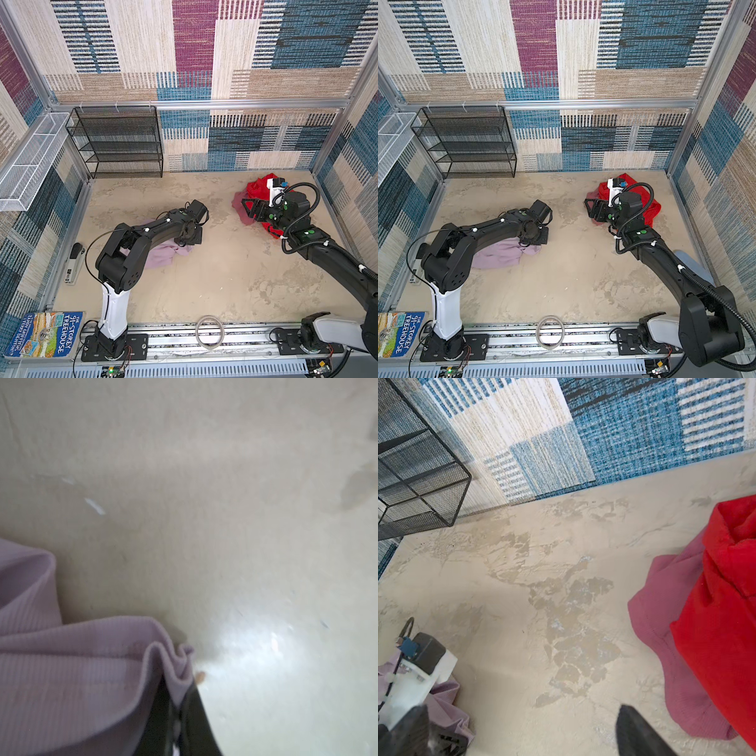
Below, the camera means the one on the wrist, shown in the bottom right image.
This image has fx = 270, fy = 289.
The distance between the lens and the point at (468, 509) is 637 millimeters.
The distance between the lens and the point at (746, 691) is 205 millimeters.
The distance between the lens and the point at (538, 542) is 475 millimeters.
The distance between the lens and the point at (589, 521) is 451 millimeters.
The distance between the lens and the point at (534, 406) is 427 millimeters.
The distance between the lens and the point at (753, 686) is 204 millimeters.
